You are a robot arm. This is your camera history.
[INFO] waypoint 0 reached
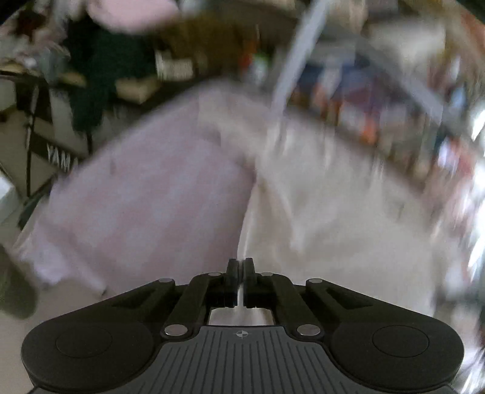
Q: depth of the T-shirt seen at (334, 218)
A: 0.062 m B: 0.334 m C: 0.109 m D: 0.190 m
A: B
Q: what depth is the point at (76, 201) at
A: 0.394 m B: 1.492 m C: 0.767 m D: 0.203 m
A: D
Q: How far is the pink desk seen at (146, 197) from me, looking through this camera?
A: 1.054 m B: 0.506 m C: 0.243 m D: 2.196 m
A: C
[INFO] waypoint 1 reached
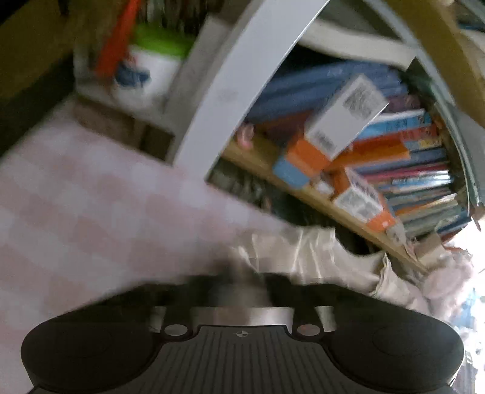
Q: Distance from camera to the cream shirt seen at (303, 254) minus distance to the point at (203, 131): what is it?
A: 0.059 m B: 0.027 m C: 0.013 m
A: A
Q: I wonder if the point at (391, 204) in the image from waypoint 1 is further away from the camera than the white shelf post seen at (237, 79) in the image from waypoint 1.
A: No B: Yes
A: B
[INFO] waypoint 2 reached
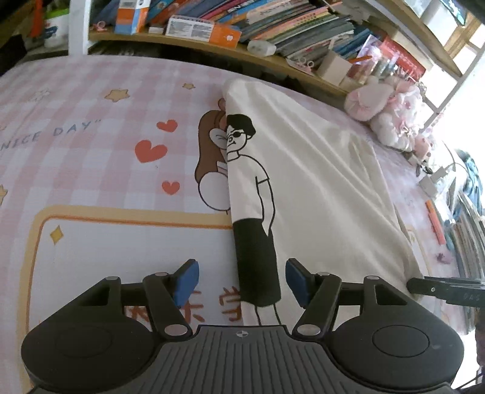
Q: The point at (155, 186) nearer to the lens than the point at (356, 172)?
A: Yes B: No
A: A
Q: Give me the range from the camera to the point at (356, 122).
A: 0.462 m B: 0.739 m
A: A
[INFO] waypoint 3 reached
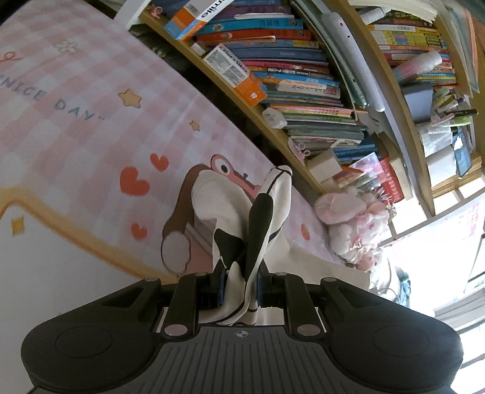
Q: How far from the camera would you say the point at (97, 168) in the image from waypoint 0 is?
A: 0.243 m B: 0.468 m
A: A
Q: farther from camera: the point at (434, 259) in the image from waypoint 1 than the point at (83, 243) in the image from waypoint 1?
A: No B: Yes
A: B
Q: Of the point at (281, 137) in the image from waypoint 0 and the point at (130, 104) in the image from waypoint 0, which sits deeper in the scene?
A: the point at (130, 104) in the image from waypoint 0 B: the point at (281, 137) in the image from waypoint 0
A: B
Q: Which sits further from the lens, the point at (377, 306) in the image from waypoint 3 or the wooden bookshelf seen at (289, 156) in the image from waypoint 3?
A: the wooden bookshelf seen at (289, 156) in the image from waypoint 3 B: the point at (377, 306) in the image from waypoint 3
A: A
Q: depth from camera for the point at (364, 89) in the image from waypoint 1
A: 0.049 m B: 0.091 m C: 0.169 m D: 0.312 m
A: C
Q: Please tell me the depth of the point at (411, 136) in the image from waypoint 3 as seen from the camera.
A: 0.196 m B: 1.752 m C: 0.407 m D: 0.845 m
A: C
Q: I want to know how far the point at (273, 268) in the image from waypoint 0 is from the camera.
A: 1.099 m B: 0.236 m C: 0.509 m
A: B
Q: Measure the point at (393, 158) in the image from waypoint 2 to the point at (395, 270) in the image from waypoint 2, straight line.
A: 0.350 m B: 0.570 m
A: A
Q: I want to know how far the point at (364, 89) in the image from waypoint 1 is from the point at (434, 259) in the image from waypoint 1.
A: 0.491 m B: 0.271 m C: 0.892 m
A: A
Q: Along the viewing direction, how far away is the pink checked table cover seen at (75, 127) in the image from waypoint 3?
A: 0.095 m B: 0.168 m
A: B
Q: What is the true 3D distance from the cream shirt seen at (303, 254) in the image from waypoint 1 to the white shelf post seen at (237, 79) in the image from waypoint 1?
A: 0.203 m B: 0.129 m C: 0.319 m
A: A
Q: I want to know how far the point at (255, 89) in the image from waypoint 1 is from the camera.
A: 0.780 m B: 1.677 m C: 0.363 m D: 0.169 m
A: D
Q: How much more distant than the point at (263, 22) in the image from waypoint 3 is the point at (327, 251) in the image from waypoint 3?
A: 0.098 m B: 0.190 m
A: B
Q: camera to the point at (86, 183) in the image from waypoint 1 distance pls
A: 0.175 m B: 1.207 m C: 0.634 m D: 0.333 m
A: A
